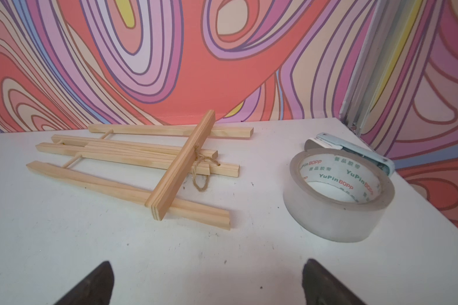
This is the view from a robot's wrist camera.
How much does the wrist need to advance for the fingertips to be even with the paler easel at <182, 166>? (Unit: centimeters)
15.9 cm

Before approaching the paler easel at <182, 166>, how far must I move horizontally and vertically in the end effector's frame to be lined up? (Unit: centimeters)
3.8 cm to the left and 3.2 cm down

